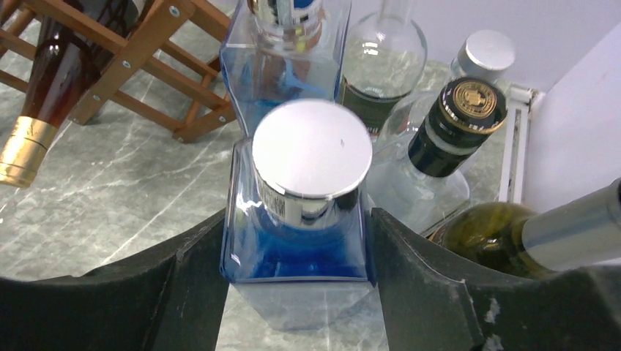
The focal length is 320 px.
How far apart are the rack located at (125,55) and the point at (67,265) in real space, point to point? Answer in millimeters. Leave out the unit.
262

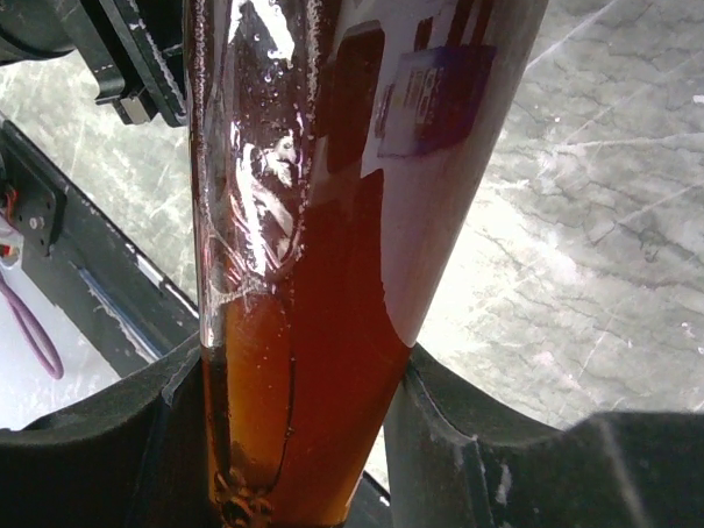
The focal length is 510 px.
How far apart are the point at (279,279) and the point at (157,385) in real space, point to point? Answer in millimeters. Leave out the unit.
30

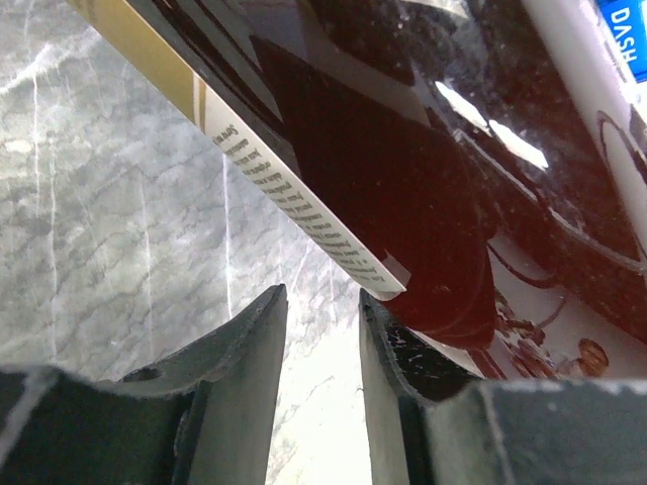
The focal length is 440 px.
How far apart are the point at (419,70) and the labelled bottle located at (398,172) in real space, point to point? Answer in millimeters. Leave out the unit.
17

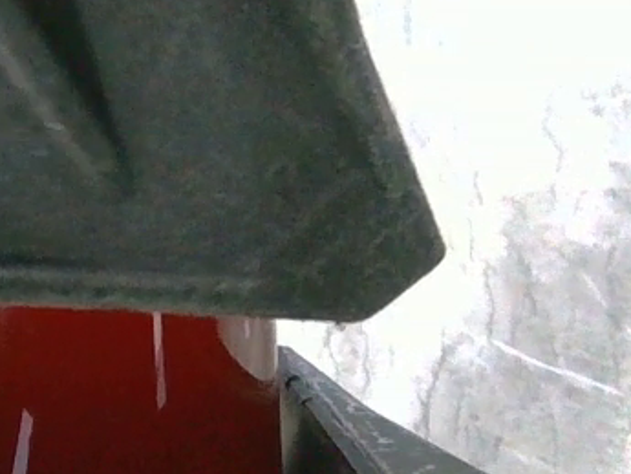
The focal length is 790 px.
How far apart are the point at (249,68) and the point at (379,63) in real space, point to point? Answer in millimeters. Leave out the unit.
206

